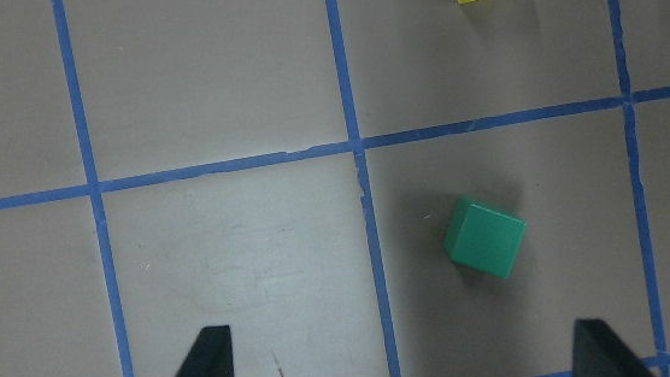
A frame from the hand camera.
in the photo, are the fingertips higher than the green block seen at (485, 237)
No
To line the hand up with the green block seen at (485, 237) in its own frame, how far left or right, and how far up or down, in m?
0.089 m to the right; 0.057 m down
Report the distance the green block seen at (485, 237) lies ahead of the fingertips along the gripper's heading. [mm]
Roughly 283 mm
